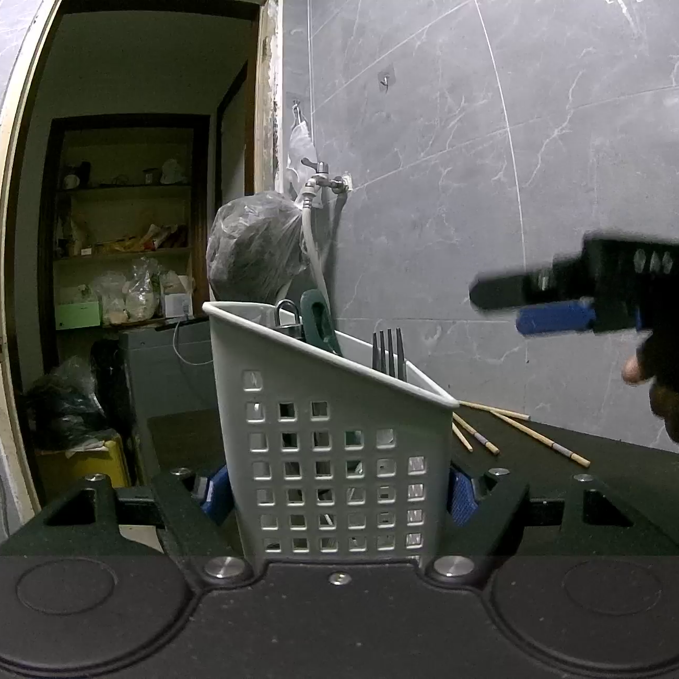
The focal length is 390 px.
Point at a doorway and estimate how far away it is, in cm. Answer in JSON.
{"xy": [126, 209], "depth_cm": 179.3}
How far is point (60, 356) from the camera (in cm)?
165.2
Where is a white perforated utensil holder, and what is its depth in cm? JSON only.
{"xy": [336, 449], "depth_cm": 10.1}
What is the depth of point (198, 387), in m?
1.219
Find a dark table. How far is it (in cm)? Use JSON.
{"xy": [633, 475], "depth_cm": 31.5}
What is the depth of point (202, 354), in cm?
122.1
